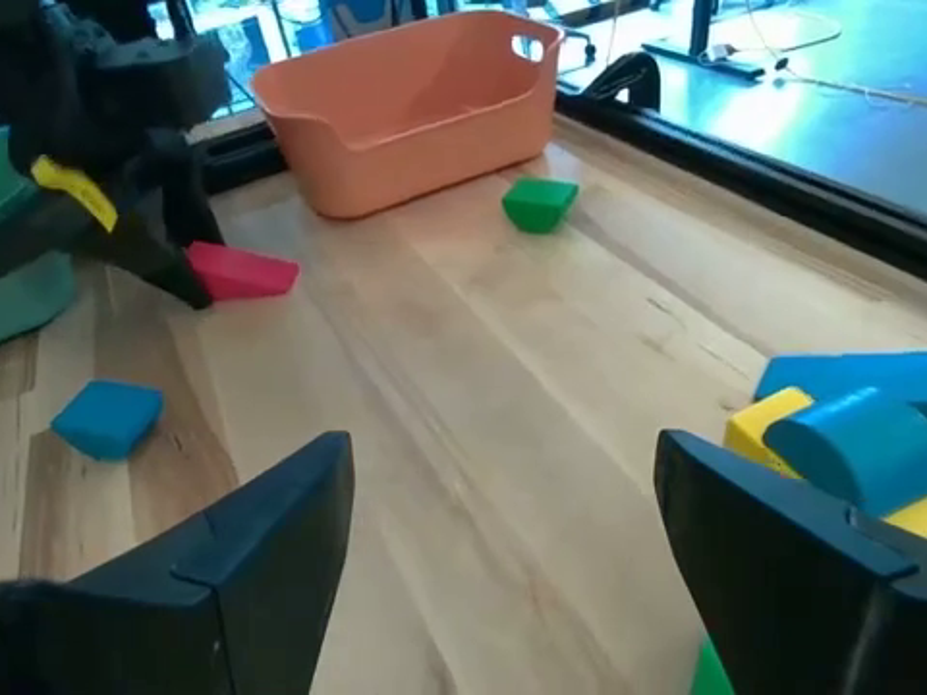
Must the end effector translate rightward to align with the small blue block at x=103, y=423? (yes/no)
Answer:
No.
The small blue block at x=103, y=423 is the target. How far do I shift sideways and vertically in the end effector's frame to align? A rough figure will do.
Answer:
16 centimetres left; 7 centimetres down.
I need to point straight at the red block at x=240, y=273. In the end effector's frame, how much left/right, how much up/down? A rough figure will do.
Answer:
13 centimetres left; 3 centimetres down.
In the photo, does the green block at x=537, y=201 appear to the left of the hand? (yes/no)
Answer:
No.
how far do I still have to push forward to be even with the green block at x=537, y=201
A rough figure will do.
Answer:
About 27 centimetres.
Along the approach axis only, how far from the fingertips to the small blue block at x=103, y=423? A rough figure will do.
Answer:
About 15 centimetres.
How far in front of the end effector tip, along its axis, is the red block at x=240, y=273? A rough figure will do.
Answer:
About 26 centimetres.
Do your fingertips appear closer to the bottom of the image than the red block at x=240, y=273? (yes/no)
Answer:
Yes.
